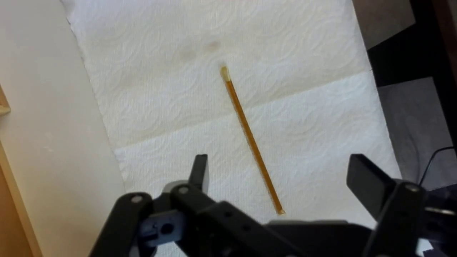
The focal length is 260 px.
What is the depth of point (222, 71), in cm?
26.7
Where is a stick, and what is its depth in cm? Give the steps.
Pixel: (253, 140)
Endpoints: (222, 66), (281, 214)
Apparent size = √((281 - 222)² + (214 - 66)²) = 159 px
Actual size ≈ 16.4 cm
Distance from the camera = focal length × actual size / apparent size = 260 × 16.4 / 159 = 26.8 cm
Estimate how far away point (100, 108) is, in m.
0.287
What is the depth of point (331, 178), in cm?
26.3
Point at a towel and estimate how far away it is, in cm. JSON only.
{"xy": [160, 107], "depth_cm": 27.9}
